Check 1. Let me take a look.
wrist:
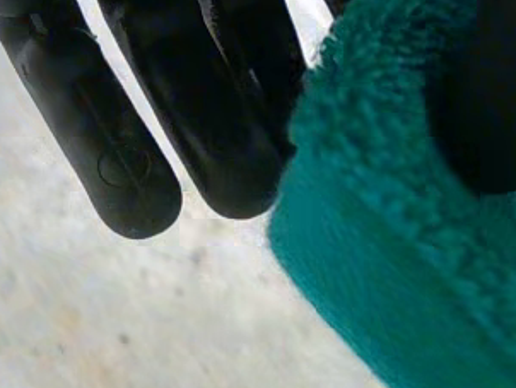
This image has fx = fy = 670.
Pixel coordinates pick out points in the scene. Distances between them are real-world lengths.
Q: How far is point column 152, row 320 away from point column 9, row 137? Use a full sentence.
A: A string stretched from point column 152, row 320 to point column 9, row 137 would measure 29.5 cm.
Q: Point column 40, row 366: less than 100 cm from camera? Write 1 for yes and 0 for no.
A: 1
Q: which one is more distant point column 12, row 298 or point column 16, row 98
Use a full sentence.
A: Between point column 16, row 98 and point column 12, row 298, the one that lies farther from the camera is point column 16, row 98.
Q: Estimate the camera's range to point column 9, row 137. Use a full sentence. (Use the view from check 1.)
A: The camera is separated from point column 9, row 137 by 79.1 cm.
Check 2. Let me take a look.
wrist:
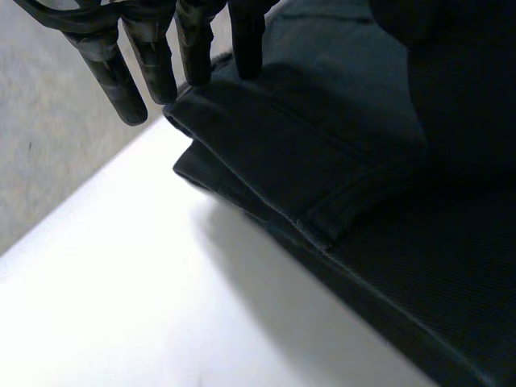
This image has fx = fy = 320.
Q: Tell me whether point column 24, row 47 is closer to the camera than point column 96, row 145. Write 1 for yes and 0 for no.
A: 1
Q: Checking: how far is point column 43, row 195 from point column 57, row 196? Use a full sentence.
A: Going straight from point column 43, row 195 to point column 57, row 196 covers 2.0 cm.
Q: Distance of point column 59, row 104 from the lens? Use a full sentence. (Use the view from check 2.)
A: The distance between the lens and point column 59, row 104 is 51.4 cm.
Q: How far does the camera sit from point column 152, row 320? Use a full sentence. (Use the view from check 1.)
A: Point column 152, row 320 has a depth from the camera of 64.9 cm.
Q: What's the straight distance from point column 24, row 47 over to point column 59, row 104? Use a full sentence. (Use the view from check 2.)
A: Point column 59, row 104 lies at a distance from point column 24, row 47 of about 8.8 cm.
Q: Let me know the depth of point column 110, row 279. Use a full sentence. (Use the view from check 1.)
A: The camera sees point column 110, row 279 at a depth of 68.0 cm.
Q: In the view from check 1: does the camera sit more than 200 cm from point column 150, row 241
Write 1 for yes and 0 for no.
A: 0
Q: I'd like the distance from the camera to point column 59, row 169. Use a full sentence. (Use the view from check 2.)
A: The range from the camera to point column 59, row 169 is 54.1 cm.
